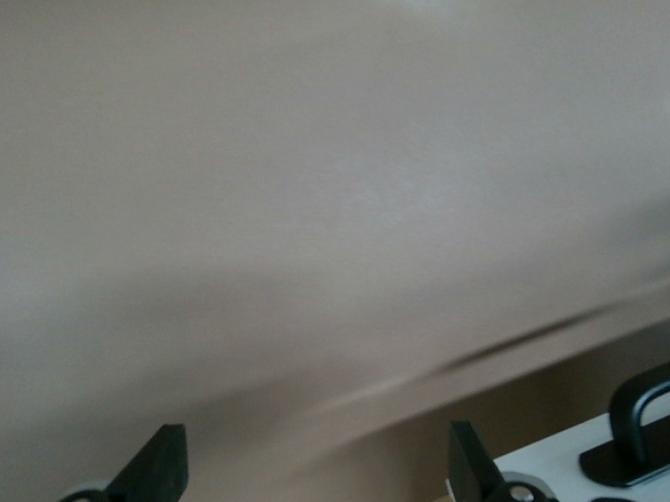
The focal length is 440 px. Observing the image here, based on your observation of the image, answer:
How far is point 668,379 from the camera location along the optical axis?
23.7cm

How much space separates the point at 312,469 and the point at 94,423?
0.156 m

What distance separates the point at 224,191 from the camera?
1.034 ft

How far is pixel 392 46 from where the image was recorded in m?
0.336

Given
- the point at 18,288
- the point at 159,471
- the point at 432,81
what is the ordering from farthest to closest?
1. the point at 432,81
2. the point at 18,288
3. the point at 159,471

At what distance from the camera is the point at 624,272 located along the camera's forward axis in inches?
14.69

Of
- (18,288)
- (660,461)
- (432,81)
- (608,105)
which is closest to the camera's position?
(660,461)

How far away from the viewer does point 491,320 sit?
351 mm

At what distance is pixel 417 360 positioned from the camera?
1.118 feet

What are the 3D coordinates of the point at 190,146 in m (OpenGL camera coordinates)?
(-0.100, 0.072, -0.311)

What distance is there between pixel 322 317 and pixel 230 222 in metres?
0.096

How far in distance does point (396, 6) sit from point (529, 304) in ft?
0.841

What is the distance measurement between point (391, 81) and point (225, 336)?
225mm

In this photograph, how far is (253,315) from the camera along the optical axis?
319 mm

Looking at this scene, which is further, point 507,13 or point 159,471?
point 507,13

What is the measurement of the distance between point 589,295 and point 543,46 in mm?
210

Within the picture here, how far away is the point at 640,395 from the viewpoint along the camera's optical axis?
235 mm

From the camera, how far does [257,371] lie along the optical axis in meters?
0.319

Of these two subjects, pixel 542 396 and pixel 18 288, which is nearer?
pixel 18 288

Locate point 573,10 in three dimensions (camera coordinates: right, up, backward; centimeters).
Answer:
(19.7, 19.9, -36.3)

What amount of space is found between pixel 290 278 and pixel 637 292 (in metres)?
0.301

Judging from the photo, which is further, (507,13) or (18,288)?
(507,13)

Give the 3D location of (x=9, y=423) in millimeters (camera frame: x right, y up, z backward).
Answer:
(-213, -113, -291)
